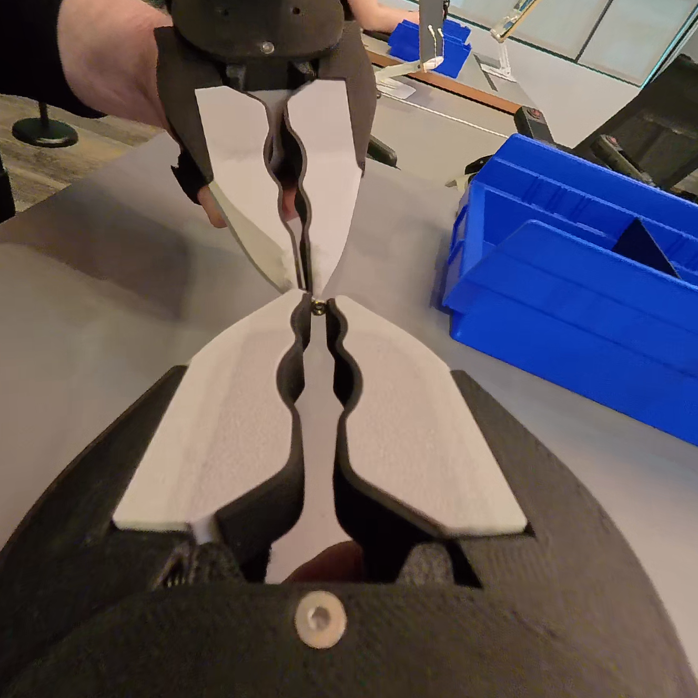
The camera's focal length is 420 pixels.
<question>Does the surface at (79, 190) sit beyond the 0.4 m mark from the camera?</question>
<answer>No</answer>
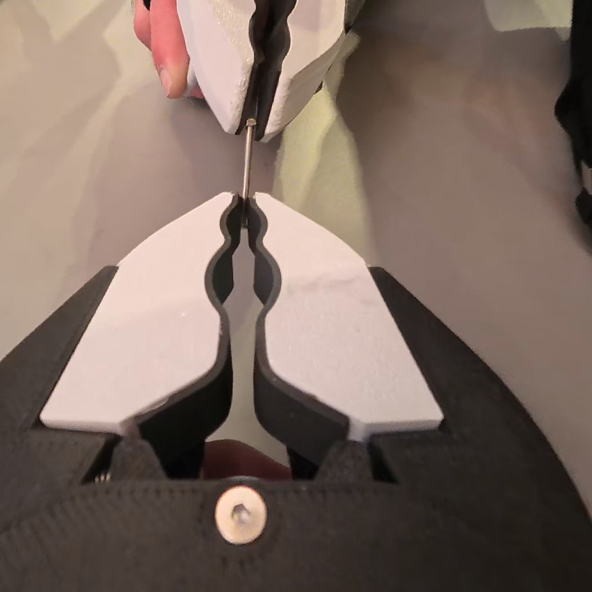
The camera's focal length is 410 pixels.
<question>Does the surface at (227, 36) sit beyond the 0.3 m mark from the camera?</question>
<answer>No</answer>
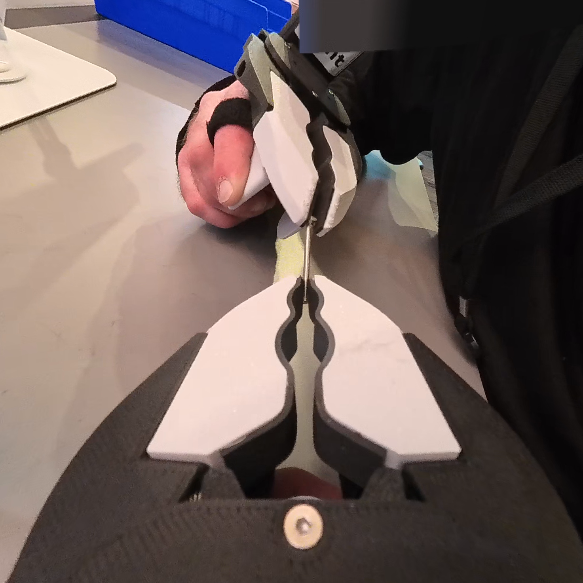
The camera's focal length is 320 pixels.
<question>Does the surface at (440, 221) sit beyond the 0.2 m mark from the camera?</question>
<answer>Yes</answer>
